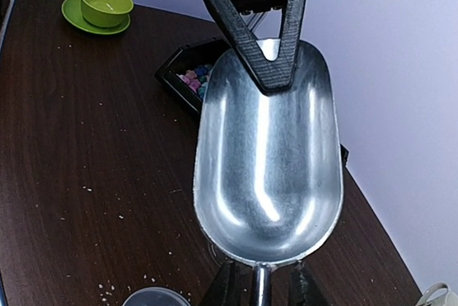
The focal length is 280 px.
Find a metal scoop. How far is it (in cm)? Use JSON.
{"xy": [269, 189], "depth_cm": 12.8}
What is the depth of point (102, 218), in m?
0.28
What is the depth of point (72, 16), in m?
0.43
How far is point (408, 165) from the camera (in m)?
0.59
